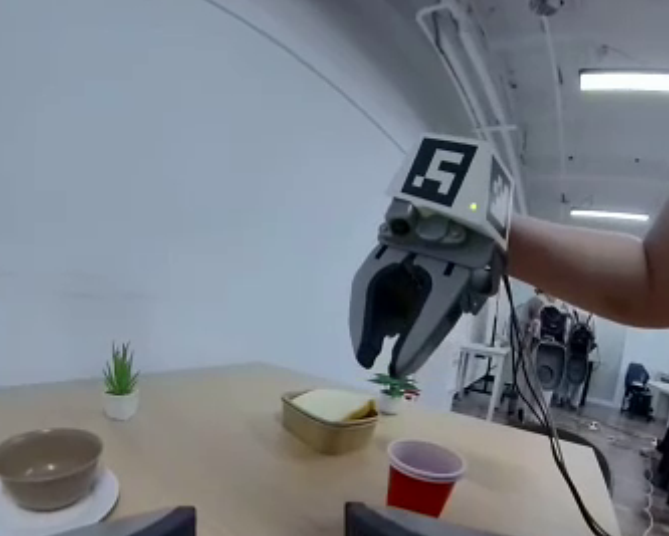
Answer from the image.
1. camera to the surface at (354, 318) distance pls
26.7 centimeters
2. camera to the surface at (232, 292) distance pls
101.9 centimeters
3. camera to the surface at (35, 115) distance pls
55.4 centimeters
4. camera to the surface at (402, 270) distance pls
27.5 centimeters
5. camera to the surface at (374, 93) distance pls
202.6 centimeters
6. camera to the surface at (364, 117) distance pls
188.8 centimeters
